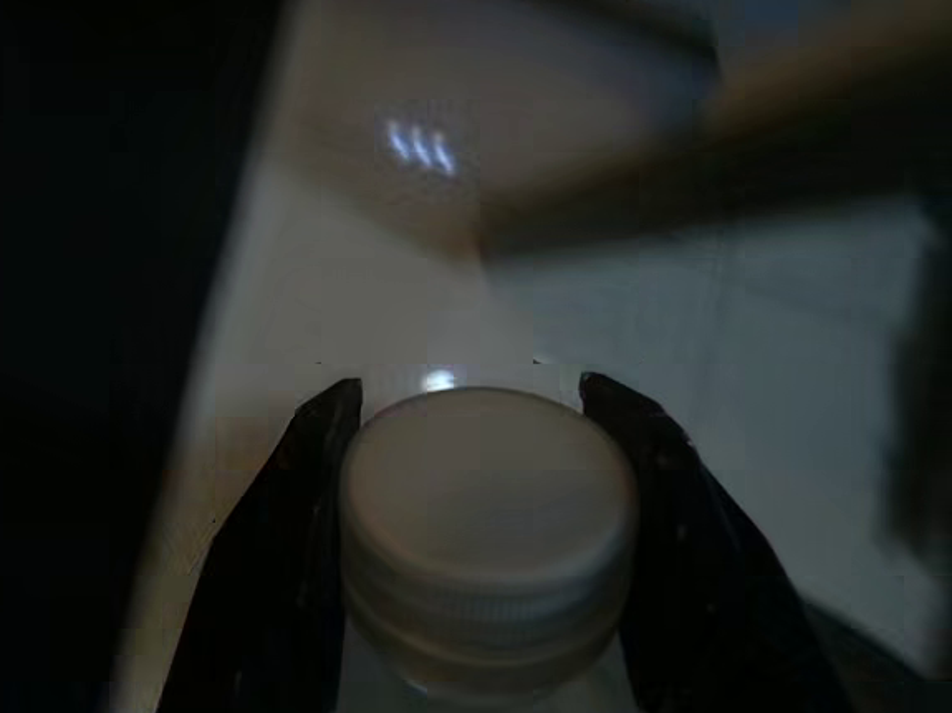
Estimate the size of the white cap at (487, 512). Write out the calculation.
Real size ~ 3.7 cm
Edges: (487, 389), (487, 702)
Size in the image = 702 - 389 = 313 px
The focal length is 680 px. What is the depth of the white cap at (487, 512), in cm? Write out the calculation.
Depth = focal length * real size / size in the image = 680 * 3.7 / 313 = 8.0 cm
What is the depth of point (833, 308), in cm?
85.9
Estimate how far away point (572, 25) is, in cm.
78.2
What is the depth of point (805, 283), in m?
0.84
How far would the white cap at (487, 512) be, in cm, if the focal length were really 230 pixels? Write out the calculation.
Depth = focal length * real size / size in the image = 230 * 3.7 / 313 = 2.7 cm
